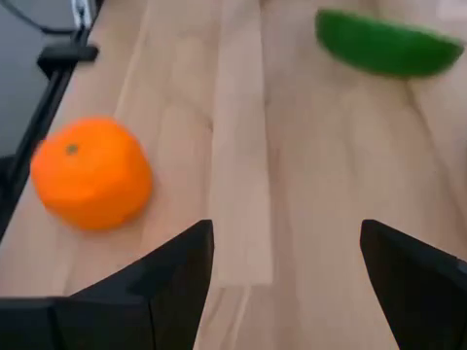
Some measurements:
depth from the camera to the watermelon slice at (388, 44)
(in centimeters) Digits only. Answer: 27.4
